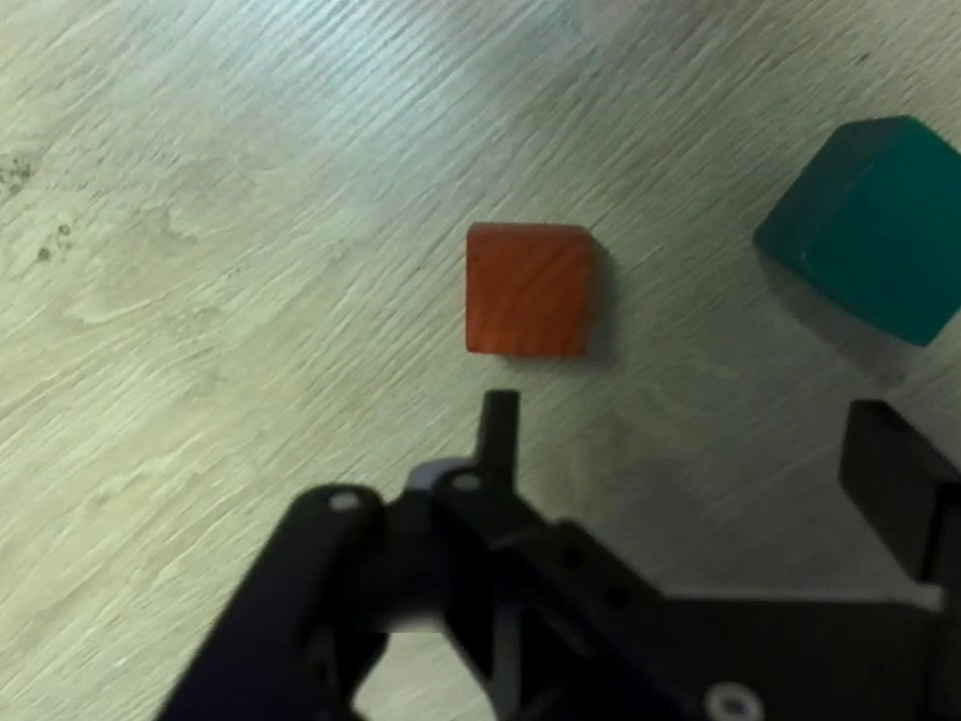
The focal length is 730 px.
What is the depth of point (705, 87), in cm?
24.8
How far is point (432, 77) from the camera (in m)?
0.245
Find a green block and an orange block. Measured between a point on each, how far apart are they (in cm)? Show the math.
Green block: at (904, 236), depth ≈ 21.3 cm
Orange block: at (531, 291), depth ≈ 22.6 cm
Difference across the image ≈ 10.9 cm
Depth difference = 22.6 - 21.3 = 1.3 cm
Distance = √(difference across the image² + depth difference²) = √(10.9² + 1.3²) = 11.0 cm
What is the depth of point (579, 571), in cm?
9.1
